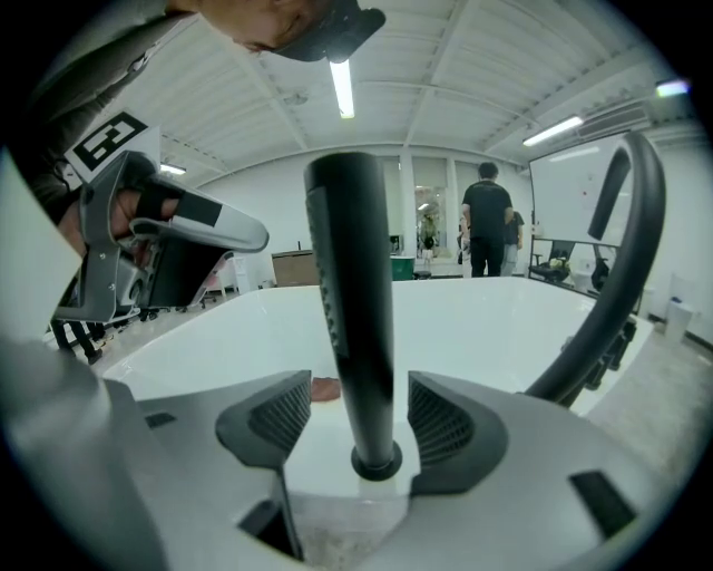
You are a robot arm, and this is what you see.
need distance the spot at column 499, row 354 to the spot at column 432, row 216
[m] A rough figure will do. 3.1 m
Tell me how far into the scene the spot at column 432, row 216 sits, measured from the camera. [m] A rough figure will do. 3.1 m
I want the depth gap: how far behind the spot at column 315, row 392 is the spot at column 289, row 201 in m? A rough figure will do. 2.3 m
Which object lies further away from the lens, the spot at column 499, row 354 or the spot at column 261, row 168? the spot at column 261, row 168
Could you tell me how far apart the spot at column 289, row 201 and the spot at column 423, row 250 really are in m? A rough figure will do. 2.8 m
